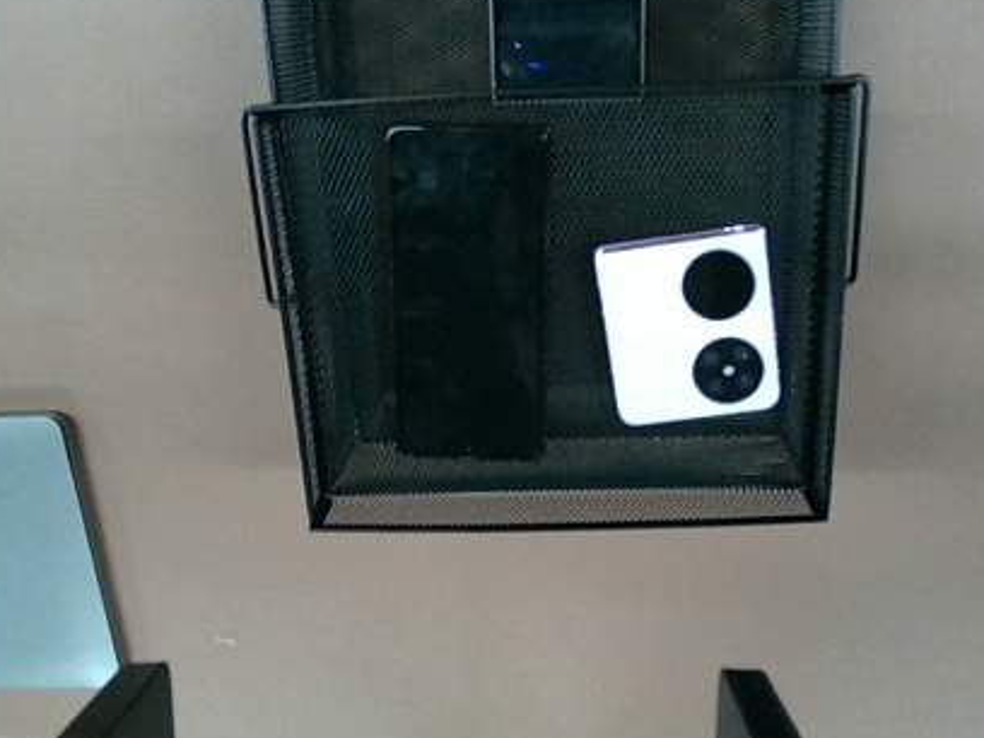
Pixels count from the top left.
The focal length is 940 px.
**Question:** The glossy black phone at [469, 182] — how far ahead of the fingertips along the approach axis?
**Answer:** 26.1 centimeters along the approach axis.

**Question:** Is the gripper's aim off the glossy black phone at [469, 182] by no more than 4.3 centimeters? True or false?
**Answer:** false

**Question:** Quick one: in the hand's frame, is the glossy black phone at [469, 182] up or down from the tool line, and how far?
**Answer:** The gripper should go 10.6 centimeters up.

